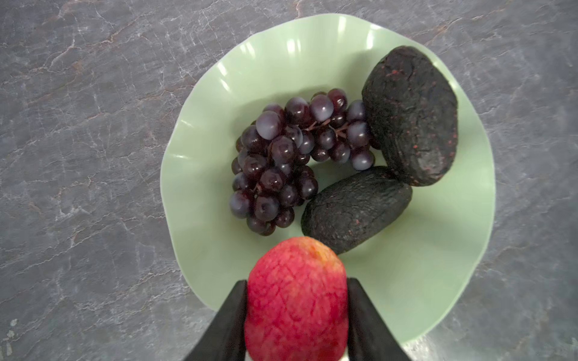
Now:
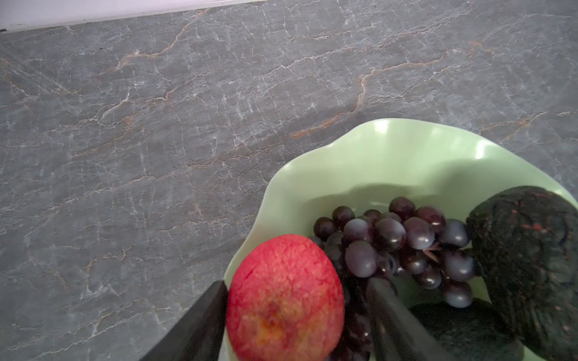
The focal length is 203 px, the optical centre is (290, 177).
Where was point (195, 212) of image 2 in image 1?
[149, 138]
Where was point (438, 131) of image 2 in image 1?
[339, 23]
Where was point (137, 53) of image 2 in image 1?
[77, 0]
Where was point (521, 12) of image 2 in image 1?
out of view
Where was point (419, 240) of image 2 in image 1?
[320, 111]
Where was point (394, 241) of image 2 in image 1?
[298, 112]
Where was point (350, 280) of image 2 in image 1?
[262, 146]
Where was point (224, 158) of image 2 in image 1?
[171, 89]
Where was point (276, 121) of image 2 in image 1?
[218, 51]
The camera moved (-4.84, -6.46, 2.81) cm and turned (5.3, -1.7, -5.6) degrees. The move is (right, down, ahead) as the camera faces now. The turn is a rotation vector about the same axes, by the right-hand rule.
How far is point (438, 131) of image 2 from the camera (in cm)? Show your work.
Match in image 1: (339, 23)
Lens distortion: small, but non-square pixels can throw off triangulation
Estimated depth ~ 14.0 cm
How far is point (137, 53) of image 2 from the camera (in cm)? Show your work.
Match in image 1: (77, 0)
Lens distortion: small, but non-square pixels can throw off triangulation
Estimated depth ~ 25.6 cm
